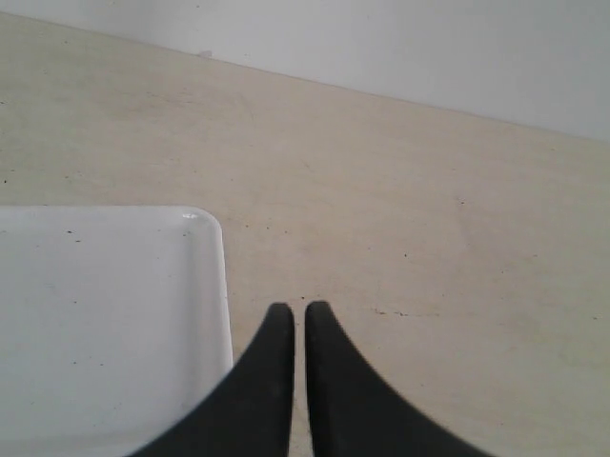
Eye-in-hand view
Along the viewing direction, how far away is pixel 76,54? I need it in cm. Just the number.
60.7
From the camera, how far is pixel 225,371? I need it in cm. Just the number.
27.8
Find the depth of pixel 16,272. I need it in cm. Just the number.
32.0
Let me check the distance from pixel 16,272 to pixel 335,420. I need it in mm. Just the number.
320
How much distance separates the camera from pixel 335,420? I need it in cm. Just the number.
6.8
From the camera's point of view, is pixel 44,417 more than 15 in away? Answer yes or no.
No.
